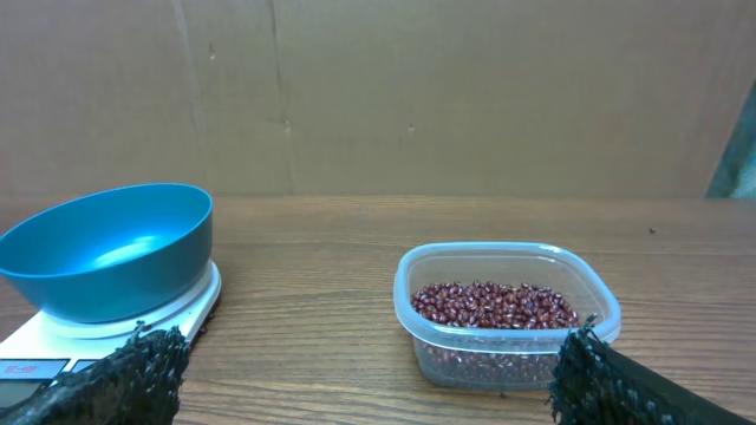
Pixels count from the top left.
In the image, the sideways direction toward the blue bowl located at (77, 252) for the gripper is left.
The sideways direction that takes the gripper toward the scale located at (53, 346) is left.
